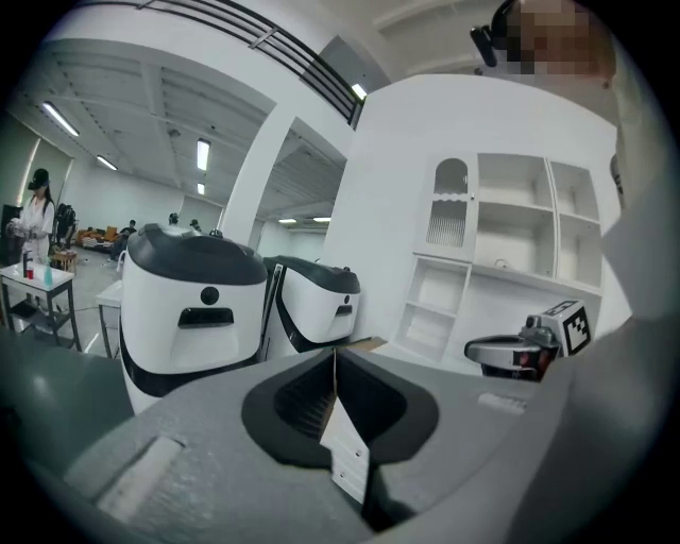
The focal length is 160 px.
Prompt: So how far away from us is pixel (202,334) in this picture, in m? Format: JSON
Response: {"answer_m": 0.379}

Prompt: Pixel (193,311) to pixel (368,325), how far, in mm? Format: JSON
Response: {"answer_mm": 1110}

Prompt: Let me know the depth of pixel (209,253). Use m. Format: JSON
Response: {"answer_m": 0.390}

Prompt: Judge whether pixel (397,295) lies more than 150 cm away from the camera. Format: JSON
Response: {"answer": false}

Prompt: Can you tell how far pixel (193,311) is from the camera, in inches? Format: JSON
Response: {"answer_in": 13.8}

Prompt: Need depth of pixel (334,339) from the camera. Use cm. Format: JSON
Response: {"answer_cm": 90.2}

